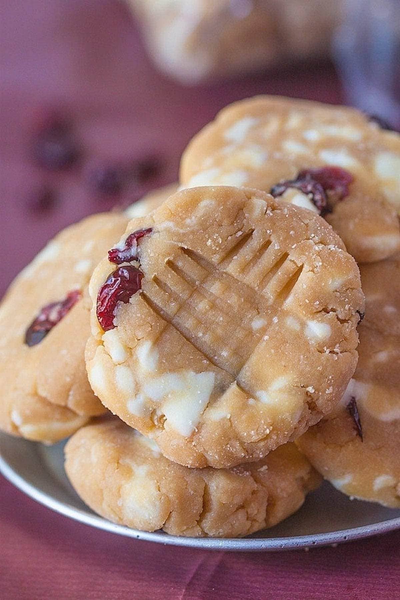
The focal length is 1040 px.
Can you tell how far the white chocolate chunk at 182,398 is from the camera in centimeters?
Around 22.7 cm.
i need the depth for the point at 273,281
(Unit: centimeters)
Estimated at 23.2 cm.
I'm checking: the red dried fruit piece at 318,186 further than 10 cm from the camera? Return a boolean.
true
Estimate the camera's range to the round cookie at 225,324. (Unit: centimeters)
I'd say 23.0 cm.
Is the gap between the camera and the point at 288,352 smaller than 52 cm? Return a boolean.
true
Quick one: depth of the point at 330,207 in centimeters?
I'd say 25.8 cm.
